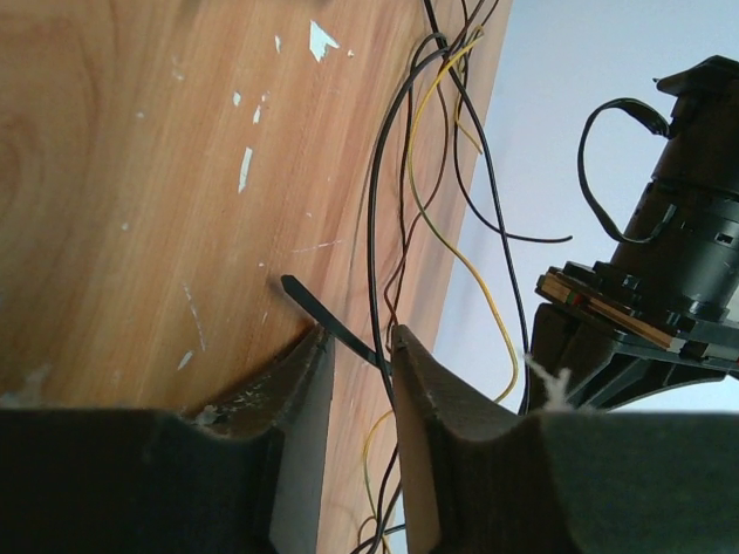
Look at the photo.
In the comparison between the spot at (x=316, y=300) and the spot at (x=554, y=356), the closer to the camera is the spot at (x=316, y=300).
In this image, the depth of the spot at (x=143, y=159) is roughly 0.065m.
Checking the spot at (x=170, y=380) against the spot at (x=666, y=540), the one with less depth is the spot at (x=666, y=540).
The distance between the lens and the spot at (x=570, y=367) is 0.229m.
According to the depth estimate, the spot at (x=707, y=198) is 0.212m from the camera.
